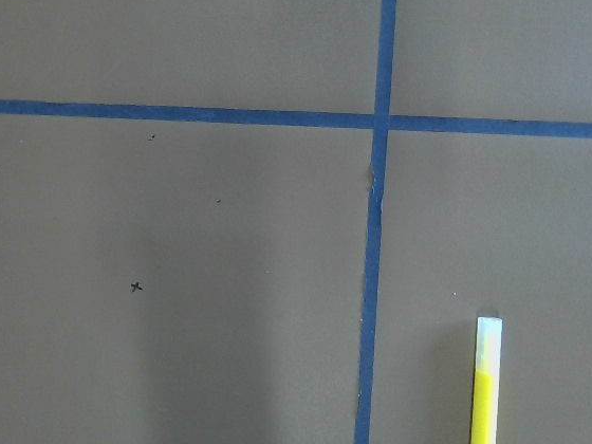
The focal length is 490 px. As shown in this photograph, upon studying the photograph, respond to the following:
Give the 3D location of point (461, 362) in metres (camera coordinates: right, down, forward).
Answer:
(0.114, 0.097, 0.341)

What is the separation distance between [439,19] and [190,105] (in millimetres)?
180

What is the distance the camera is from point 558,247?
0.337m

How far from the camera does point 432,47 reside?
0.335m

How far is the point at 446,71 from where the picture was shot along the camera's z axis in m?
0.335

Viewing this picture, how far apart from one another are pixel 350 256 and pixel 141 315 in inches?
6.10

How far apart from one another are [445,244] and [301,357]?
12.7 cm

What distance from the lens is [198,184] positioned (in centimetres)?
34.3

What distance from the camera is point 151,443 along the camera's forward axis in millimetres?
350

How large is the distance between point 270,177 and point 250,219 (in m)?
0.033

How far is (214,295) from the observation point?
0.345 m

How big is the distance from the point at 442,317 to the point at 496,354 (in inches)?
1.71

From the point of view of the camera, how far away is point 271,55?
0.338 meters

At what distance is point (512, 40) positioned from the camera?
1.093 ft

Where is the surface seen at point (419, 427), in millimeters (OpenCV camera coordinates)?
(86, 144, 343)

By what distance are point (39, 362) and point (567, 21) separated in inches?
17.24

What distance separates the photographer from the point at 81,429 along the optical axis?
1.151 feet

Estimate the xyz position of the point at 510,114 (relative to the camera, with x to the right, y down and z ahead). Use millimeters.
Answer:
(145, -73, 335)
